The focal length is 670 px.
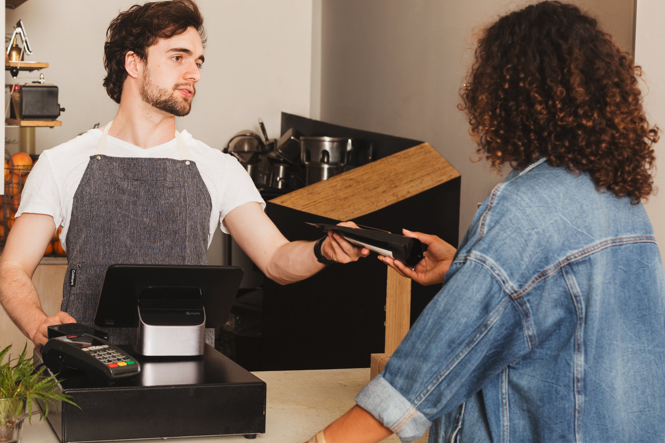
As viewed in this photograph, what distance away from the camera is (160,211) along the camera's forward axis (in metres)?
1.72

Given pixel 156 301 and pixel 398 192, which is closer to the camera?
pixel 156 301

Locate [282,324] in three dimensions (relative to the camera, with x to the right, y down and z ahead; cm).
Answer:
(-24, 48, 315)

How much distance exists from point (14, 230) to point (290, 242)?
67cm

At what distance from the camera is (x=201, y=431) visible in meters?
1.14

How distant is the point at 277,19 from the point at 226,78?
605 millimetres

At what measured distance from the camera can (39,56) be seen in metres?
4.34

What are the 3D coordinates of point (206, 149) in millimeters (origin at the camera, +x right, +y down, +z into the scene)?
(-348, -198, 1852)

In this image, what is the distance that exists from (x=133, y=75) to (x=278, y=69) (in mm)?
3367

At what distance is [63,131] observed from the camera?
14.4ft

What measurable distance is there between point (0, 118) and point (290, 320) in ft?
4.85

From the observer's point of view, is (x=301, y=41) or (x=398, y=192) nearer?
(x=398, y=192)

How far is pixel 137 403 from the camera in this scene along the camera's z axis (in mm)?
1090

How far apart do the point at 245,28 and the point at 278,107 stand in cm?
62

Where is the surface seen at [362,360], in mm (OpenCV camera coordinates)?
(126, 574, 2783)

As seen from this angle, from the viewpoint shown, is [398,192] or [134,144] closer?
[134,144]

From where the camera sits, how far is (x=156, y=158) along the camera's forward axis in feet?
5.67

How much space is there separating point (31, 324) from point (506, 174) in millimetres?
1902

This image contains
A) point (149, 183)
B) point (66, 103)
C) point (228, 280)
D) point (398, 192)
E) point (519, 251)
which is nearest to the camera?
point (519, 251)

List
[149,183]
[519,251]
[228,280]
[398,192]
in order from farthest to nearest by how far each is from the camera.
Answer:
[398,192]
[149,183]
[228,280]
[519,251]

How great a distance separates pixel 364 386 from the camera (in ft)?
4.73

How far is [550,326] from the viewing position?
30.9 inches

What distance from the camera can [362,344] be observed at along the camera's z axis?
2.76 meters
